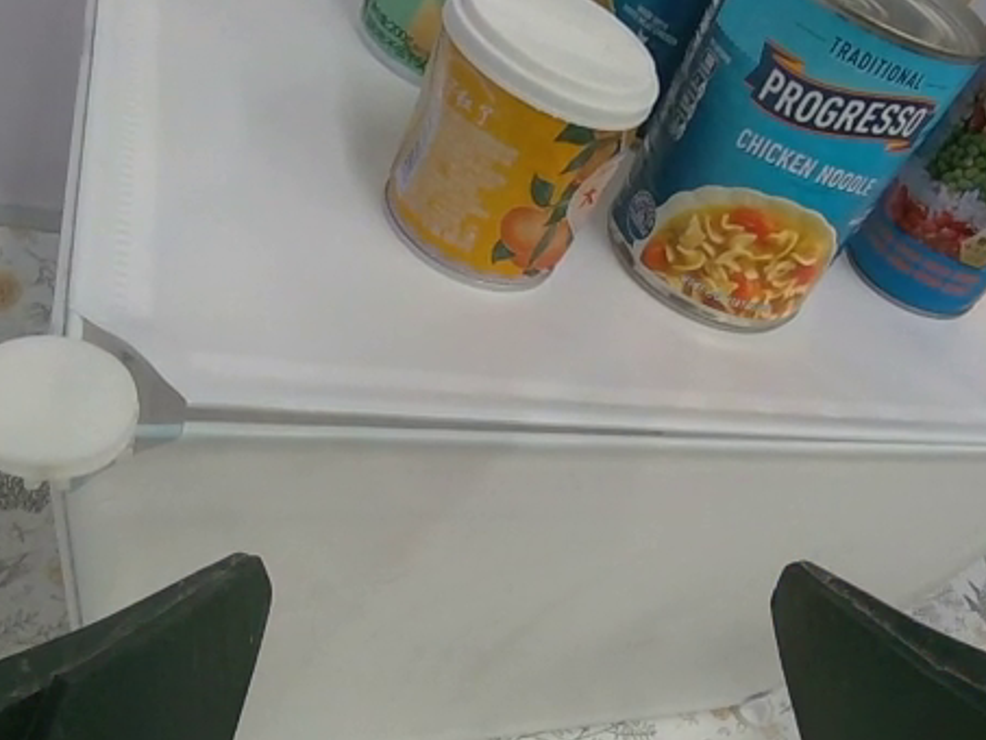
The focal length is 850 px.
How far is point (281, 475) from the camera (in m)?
0.226
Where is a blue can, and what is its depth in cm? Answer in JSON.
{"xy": [834, 53], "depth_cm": 23.7}
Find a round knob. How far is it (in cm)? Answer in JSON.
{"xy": [44, 405], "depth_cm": 18.2}
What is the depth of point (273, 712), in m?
0.381
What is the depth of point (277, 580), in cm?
27.6
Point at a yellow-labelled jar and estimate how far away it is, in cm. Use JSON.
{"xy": [538, 85], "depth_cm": 22.3}
